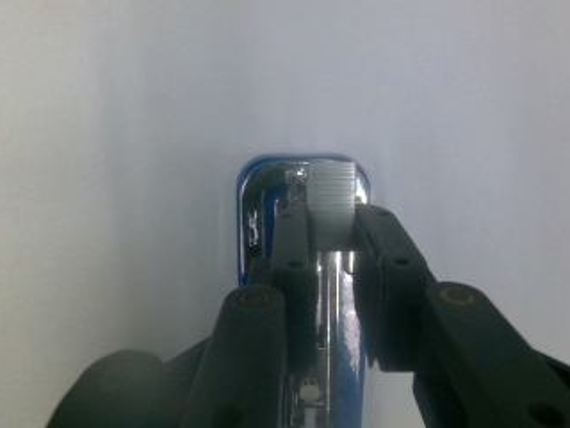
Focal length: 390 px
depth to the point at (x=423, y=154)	17 cm
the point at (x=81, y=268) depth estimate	17 cm
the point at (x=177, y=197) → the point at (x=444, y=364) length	14 cm
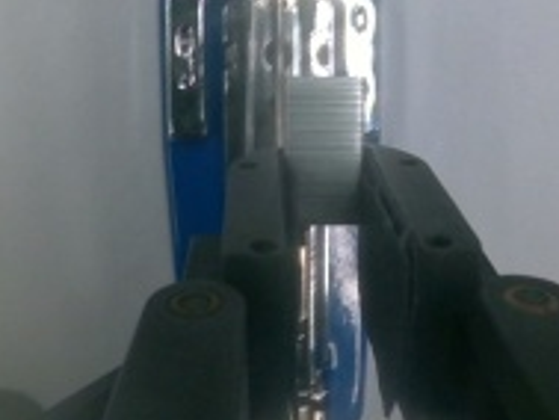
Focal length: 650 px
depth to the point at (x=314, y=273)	15 cm
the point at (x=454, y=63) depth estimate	17 cm
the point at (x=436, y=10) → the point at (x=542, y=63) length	3 cm
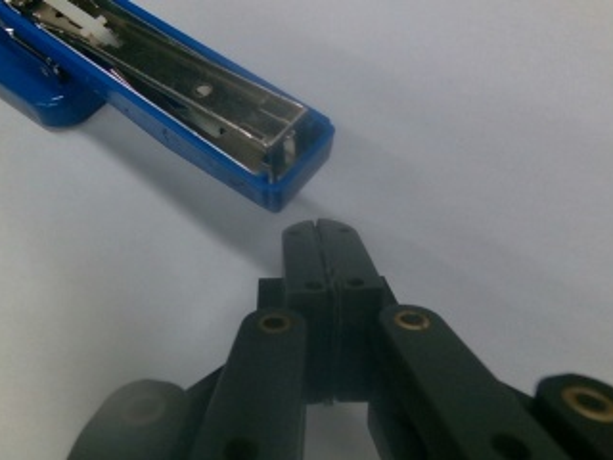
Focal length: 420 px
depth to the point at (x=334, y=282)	8 cm
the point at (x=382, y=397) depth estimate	7 cm
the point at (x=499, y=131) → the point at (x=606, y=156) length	3 cm
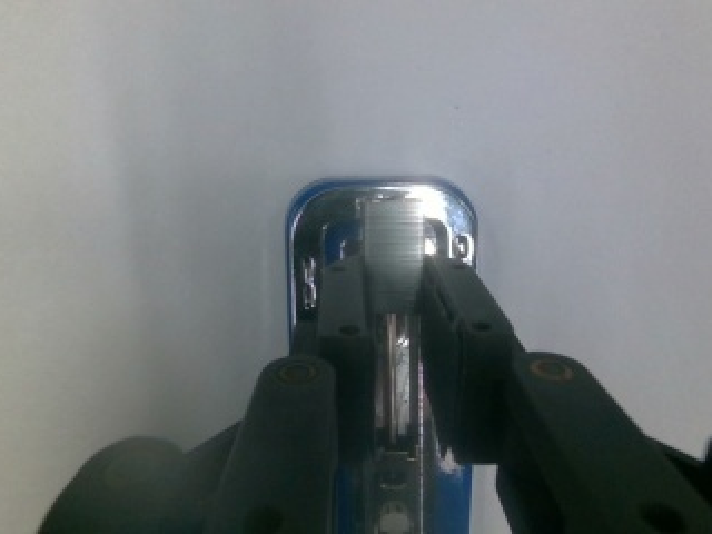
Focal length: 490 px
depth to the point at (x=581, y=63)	15 cm
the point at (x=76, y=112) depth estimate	15 cm
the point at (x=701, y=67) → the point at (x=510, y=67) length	6 cm
